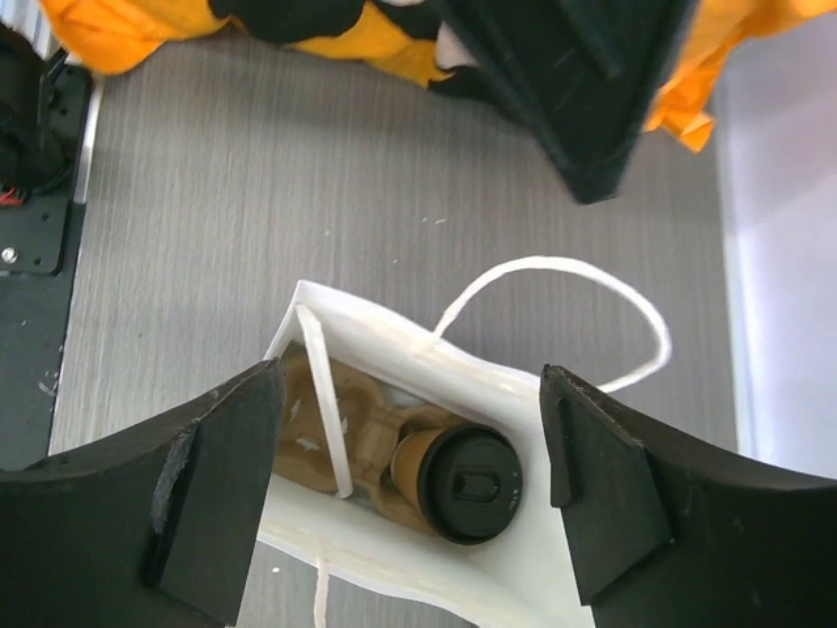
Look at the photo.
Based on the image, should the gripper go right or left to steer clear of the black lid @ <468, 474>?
Left

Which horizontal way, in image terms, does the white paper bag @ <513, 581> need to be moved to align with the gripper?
Left

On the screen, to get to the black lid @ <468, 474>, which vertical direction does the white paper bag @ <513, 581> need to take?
Up

